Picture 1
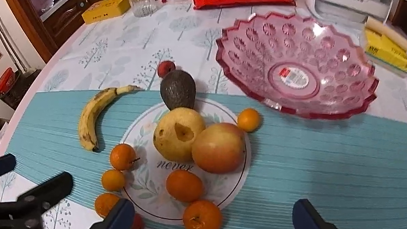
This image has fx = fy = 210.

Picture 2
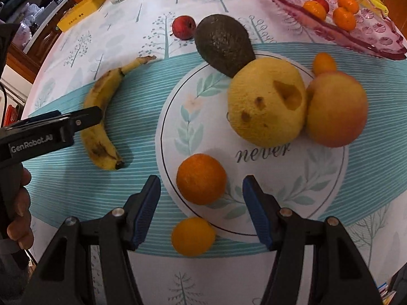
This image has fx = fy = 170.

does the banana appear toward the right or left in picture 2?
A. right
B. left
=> B
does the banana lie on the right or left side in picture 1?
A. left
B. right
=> A
